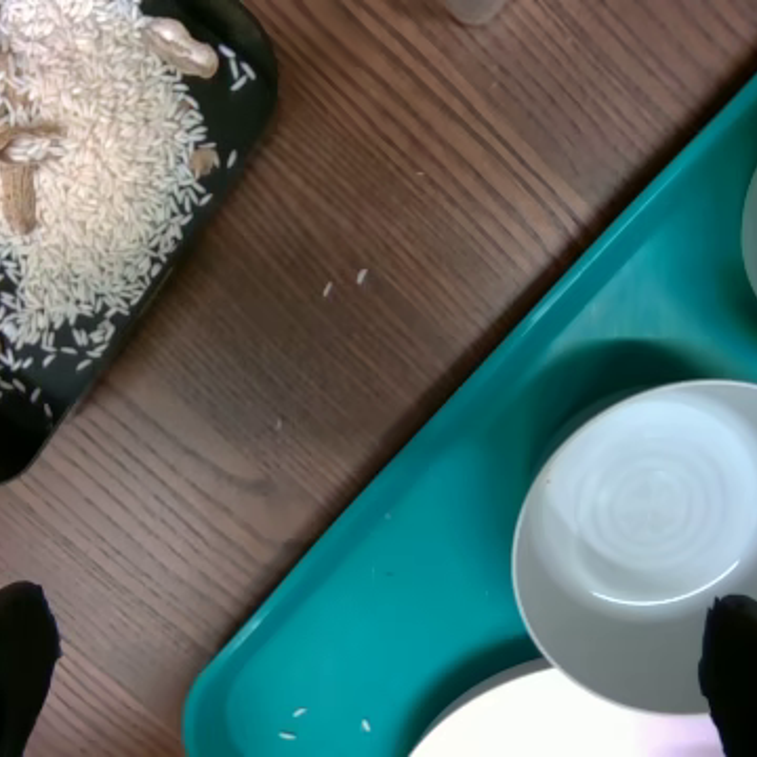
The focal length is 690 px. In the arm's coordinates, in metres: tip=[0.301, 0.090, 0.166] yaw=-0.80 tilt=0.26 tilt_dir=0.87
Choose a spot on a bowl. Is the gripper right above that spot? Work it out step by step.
Bowl: at (703, 501)
Spot straight below the gripper: (390, 377)
Offset right in the picture ≈ 0.122 m
Offset up in the picture ≈ -0.044 m
Picture right, in the arm's axes = (cos(yaw), sin(yaw)) = (cos(-0.80), sin(-0.80)) = (0.697, -0.717)
Picture up, in the arm's axes = (-sin(yaw), cos(yaw)) = (0.717, 0.697)
Move = offset right × picture right + offset up × picture up = 0.122 × (0.697, -0.717) + (-0.044) × (0.717, 0.697) = (0.053, -0.118) m
Goal = tip + move = (0.301, 0.090) + (0.053, -0.118) = (0.354, -0.028) m
Length of the move = √(0.053² + (-0.118)²) = 0.129 m
Lined up (within 0.02 m)? 0.129 ≥ 0.02, so no
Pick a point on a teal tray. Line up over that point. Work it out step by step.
Teal tray: at (385, 627)
Spot straight below the gripper: (390, 377)
Offset right in the picture ≈ -0.001 m
Offset up in the picture ≈ -0.107 m
Picture right, in the arm's axes = (cos(yaw), sin(yaw)) = (cos(-0.80), sin(-0.80)) = (0.697, -0.717)
Picture up, in the arm's axes = (-sin(yaw), cos(yaw)) = (0.717, 0.697)
Move = offset right × picture right + offset up × picture up = -0.001 × (0.697, -0.717) + (-0.107) × (0.717, 0.697) = (-0.077, -0.074) m
Goal = tip + move = (0.301, 0.090) + (-0.077, -0.074) = (0.224, 0.016) m
Length of the move = √((-0.077)² + (-0.074)²) = 0.107 m
Lined up before moving (within 0.02 m)? 0.107 ≥ 0.02, so no
